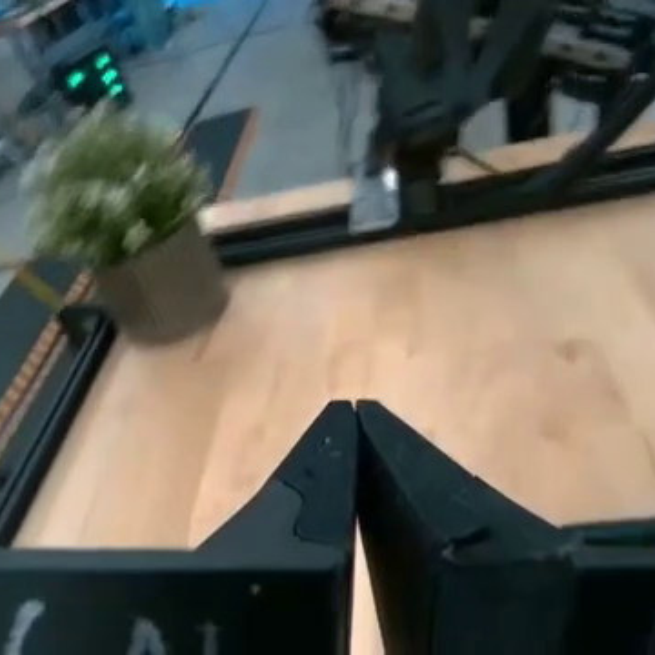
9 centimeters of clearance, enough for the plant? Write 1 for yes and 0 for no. 0
